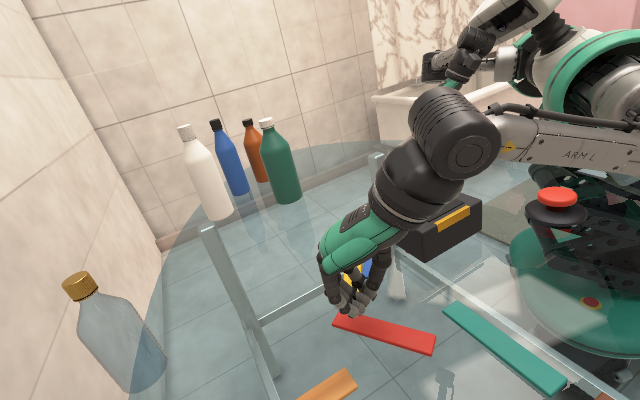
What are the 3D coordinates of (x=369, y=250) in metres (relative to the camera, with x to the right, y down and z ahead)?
(0.046, 0.046, 0.283)

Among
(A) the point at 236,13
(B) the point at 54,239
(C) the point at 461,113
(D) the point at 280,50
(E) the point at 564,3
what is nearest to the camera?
(C) the point at 461,113

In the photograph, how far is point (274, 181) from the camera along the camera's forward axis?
0.747 meters

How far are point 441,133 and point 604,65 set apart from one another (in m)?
0.565

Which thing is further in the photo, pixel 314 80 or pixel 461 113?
pixel 314 80

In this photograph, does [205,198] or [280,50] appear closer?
[205,198]

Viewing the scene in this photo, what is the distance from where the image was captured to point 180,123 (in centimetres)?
208.4

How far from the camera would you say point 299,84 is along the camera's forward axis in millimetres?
2367

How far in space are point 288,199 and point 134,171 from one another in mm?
1741

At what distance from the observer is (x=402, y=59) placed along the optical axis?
1895 millimetres

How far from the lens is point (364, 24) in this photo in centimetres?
245.0

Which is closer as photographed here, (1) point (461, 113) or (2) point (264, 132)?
(1) point (461, 113)

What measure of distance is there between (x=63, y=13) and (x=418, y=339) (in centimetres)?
230.8

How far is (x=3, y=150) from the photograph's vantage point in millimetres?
845

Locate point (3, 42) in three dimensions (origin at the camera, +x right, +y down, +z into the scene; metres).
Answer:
(-1.182, -0.588, 1.149)

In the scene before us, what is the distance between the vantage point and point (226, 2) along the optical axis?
1984mm

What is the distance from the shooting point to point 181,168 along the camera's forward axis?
2176 mm

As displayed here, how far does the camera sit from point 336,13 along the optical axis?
2323 millimetres

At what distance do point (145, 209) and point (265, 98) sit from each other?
1.165m

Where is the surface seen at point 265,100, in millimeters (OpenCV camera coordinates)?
(-405, -740, 2290)

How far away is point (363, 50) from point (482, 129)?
260.5 cm

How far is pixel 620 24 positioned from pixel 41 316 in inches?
135.03

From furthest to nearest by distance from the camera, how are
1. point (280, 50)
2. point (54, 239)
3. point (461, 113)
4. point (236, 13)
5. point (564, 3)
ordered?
point (564, 3) > point (280, 50) > point (236, 13) > point (54, 239) > point (461, 113)
